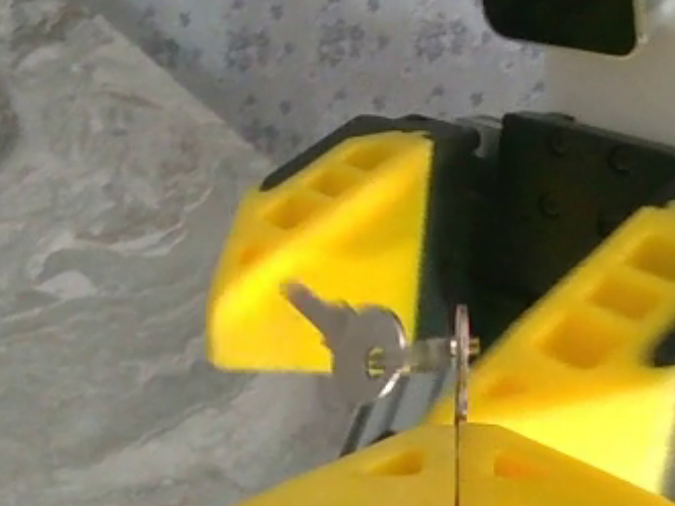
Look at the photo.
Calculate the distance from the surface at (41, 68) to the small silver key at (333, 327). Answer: 50.3 centimetres
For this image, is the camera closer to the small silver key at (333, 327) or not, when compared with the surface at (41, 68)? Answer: yes
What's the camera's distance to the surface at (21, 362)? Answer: 45.9 centimetres
